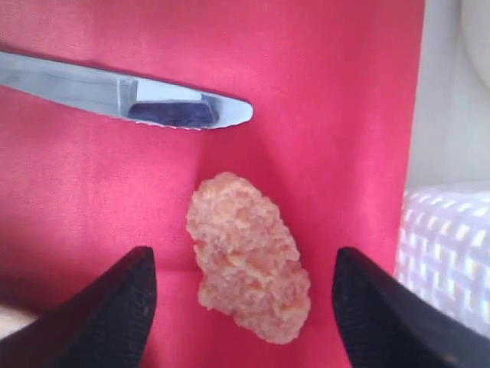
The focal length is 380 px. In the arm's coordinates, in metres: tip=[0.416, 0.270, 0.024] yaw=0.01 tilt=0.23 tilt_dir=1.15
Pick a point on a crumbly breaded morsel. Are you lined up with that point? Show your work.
Crumbly breaded morsel: pixel (246, 256)
Going straight down, the gripper lands at: (243, 258)
Gap right in the picture: about 0.001 m
Gap up in the picture: about 0.001 m
Picture right, in the arm's axes = (cos(yaw), sin(yaw)) = (cos(0.01), sin(0.01)) = (1.000, 0.010)
Picture up, in the arm's axes = (-sin(yaw), cos(yaw)) = (-0.010, 1.000)
Move = gap right * picture right + gap up * picture up = 0.001 * (1.000, 0.010) + 0.001 * (-0.010, 1.000) = (0.001, 0.001) m
Target = tip + move = (0.416, 0.270) + (0.001, 0.001) = (0.417, 0.271) m
Length of the move = sqrt(0.001^2 + 0.001^2) = 0.001 m
Lined up (within 0.02 m)? 0.001 < 0.02, so yes
